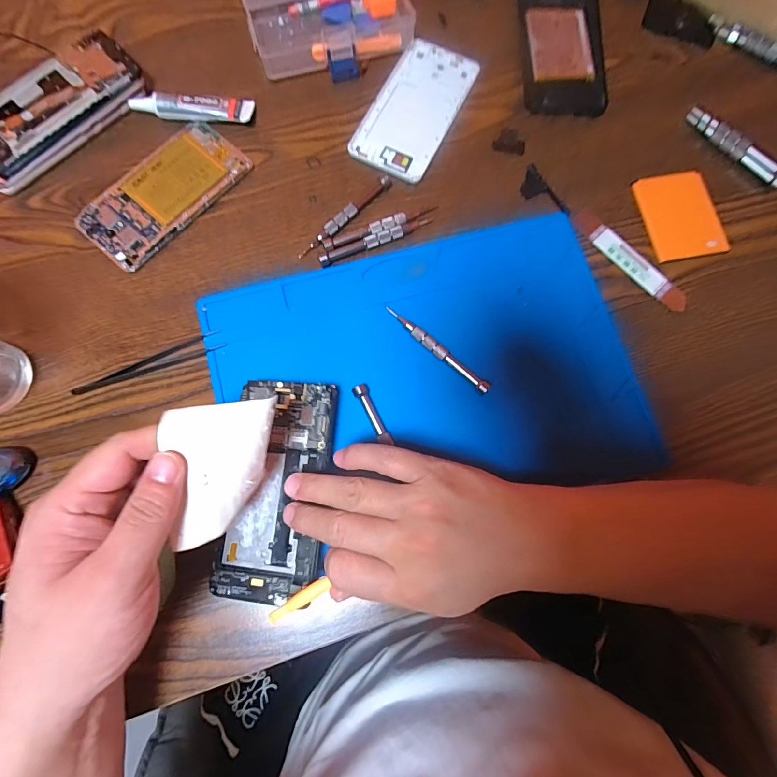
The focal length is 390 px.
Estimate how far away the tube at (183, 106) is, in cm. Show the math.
Edge pixels: (127, 103), (255, 113)
Real size across the line of sight ≈ 11.3 cm
Size in pixels = sqrt((255 - 127)^2 + (113 - 103)^2) = 128 px
Distance from the camera = focal length * real size / size in pixels = 390 * 11.3 / 128 = 34.4 cm
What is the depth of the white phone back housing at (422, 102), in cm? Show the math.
Edge pixels: (449, 50), (381, 172)
Real size across the line of sight ≈ 12.9 cm
Size in pixels = sqrt((449 - 381)^2 + (172 - 50)^2) = 140 px
Distance from the camera = focal length * real size / size in pixels = 390 * 12.9 / 140 = 35.9 cm
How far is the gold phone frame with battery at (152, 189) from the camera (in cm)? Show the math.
Edge pixels: (99, 249), (225, 138)
Real size across the line of sight ≈ 14.4 cm
Size in pixels = sqrt((225 - 99)^2 + (249 - 138)^2) = 168 px
Distance from the camera = focal length * real size / size in pixels = 390 * 14.4 / 168 = 33.4 cm
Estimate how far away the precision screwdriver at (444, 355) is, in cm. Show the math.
Edge pixels: (385, 307), (488, 391)
Real size across the line of sight ≈ 10.5 cm
Size in pixels = sqrt((488 - 385)^2 + (391 - 307)^2) = 133 px
Distance from the camera = focal length * real size / size in pixels = 390 * 10.5 / 133 = 30.8 cm
